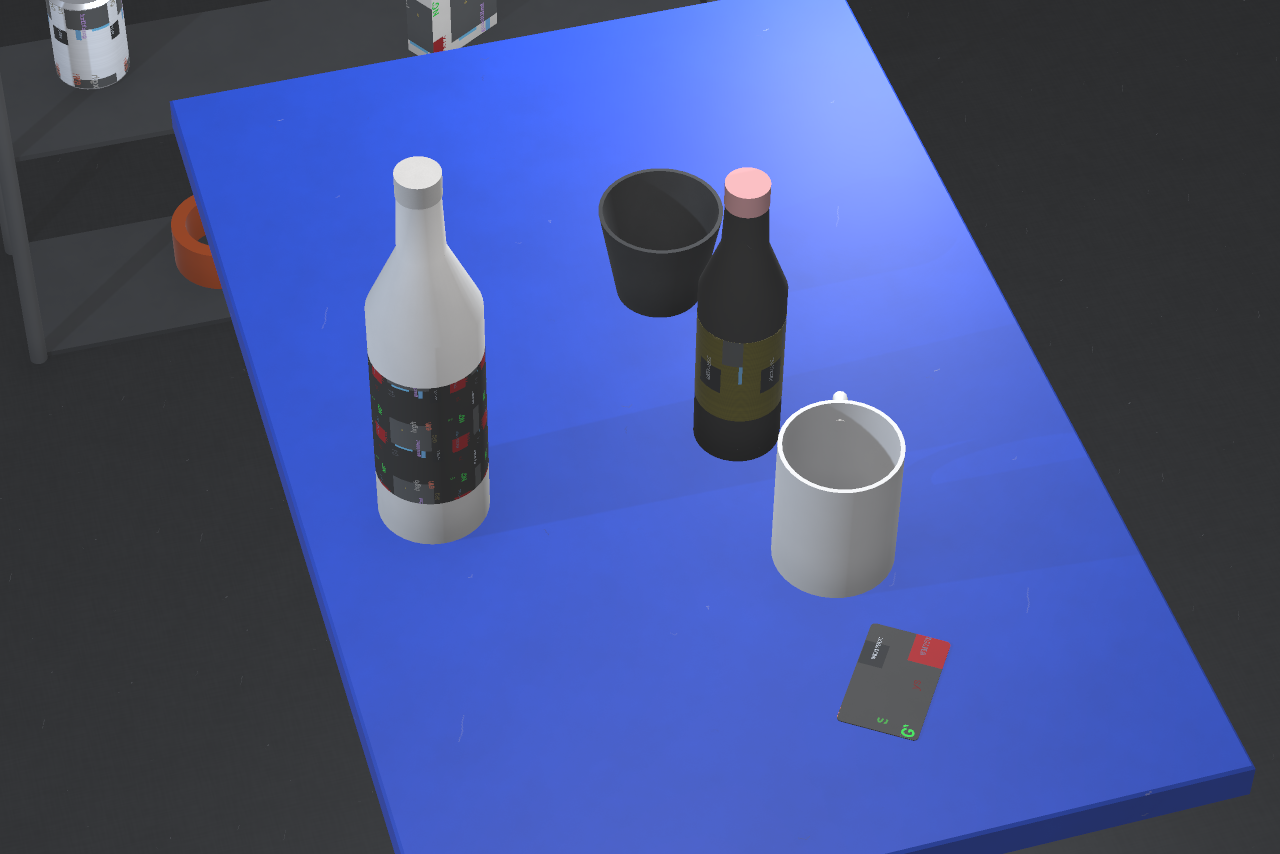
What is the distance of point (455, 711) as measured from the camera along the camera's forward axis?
2.151 meters

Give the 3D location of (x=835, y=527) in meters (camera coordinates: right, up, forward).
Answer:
(0.126, -0.065, 2.170)

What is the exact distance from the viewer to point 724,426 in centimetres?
228.1

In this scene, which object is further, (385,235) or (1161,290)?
(1161,290)

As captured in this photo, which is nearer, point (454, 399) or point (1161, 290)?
point (454, 399)

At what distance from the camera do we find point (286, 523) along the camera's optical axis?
10.947ft

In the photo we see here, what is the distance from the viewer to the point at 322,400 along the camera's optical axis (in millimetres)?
2340

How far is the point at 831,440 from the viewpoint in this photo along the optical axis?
2.226 meters

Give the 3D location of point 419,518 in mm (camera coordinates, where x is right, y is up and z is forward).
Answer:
(-147, -61, 2231)

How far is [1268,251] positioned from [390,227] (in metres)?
1.447

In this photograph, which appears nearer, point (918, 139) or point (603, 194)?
point (603, 194)

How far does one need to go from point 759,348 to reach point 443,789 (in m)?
0.365

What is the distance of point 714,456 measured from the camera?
2307 mm

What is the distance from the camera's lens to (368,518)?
226.4cm

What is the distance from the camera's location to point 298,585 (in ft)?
10.765

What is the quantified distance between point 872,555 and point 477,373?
286mm

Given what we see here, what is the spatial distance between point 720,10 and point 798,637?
2.104 ft
